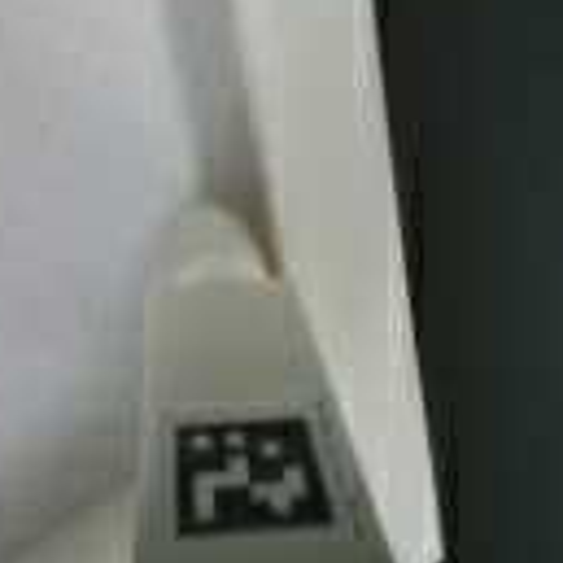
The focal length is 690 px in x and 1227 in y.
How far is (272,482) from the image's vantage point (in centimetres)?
9.5

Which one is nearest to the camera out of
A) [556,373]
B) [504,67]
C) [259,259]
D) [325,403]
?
[325,403]

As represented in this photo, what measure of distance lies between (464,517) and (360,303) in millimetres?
72

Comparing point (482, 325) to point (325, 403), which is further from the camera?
point (482, 325)

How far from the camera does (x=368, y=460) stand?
0.17 meters

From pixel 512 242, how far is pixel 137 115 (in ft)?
0.35

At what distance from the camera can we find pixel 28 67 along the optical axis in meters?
0.16

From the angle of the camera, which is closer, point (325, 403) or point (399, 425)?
point (325, 403)

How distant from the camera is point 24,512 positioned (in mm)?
177

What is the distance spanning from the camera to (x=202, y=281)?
154 millimetres

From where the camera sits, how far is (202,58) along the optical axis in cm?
16.8

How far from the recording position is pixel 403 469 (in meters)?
0.17

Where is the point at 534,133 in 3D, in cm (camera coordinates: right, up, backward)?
(6.9, 2.3, -19.6)

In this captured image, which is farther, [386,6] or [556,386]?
[556,386]

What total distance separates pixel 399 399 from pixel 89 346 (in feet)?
0.26

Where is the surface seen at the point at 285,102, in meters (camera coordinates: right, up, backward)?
(0.001, 0.022, -0.150)

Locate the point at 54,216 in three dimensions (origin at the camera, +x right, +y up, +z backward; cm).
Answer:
(-5.6, 0.9, -16.6)

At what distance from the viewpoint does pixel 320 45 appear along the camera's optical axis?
15.1cm

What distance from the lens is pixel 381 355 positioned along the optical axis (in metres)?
0.17

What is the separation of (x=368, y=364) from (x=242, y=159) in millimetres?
43

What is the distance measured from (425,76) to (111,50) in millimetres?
82

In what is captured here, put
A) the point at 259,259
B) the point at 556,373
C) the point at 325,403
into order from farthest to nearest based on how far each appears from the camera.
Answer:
the point at 556,373, the point at 259,259, the point at 325,403

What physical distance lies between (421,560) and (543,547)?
0.201ft
